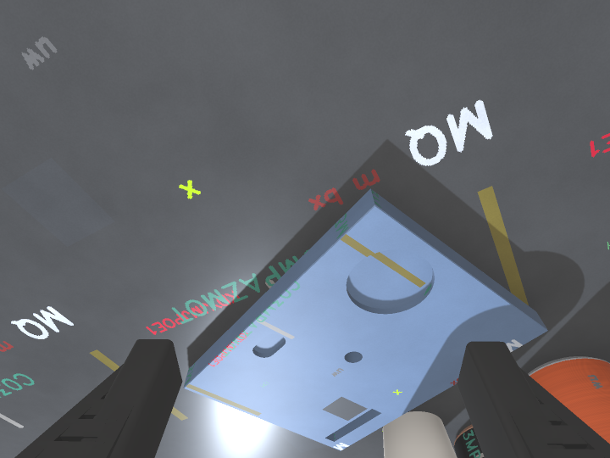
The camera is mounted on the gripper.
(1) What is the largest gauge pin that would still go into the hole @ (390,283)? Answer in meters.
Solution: 0.05
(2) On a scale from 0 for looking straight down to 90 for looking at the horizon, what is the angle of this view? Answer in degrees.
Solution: 36
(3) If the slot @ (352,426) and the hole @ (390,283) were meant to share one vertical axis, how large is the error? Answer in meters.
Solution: 0.16
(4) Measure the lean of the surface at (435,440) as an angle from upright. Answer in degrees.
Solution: 6
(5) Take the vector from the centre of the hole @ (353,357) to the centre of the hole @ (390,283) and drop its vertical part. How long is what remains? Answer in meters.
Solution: 0.07
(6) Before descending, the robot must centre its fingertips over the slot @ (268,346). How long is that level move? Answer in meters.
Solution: 0.14
